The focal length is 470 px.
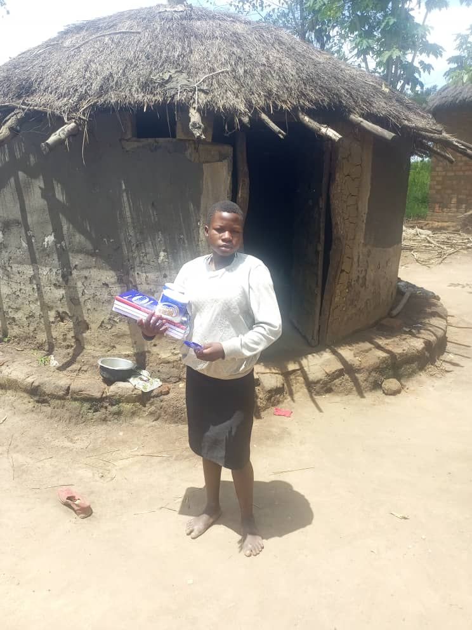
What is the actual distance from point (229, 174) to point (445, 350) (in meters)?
3.10

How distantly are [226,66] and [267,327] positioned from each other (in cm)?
268

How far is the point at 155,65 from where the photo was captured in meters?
3.68

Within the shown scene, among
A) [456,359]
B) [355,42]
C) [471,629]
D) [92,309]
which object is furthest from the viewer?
[355,42]

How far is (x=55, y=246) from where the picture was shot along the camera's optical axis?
3.95 metres

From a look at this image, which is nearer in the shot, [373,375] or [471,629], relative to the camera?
[471,629]

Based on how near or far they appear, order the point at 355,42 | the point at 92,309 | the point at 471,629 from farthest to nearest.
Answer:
the point at 355,42 > the point at 92,309 > the point at 471,629

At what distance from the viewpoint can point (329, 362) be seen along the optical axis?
416 cm

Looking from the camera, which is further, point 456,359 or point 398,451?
point 456,359

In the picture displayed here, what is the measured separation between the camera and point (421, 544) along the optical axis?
8.04ft

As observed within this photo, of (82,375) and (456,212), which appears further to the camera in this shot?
(456,212)

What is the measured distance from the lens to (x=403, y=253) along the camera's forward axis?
398 inches

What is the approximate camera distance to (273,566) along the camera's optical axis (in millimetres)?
2307

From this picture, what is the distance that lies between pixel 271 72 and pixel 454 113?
8.57 metres

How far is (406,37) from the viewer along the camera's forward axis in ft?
40.9

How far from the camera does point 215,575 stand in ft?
7.39

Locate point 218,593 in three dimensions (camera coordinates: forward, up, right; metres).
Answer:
(2.15, -1.27, -0.08)

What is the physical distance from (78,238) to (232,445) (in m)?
2.41

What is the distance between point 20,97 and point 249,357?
3104 mm

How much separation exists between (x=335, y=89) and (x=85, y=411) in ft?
10.8

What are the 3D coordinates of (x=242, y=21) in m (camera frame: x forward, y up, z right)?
(4.84, 3.02, 0.07)

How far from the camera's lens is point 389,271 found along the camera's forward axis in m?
4.97

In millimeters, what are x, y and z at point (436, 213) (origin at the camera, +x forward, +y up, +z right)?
(10898, 2359, 4638)
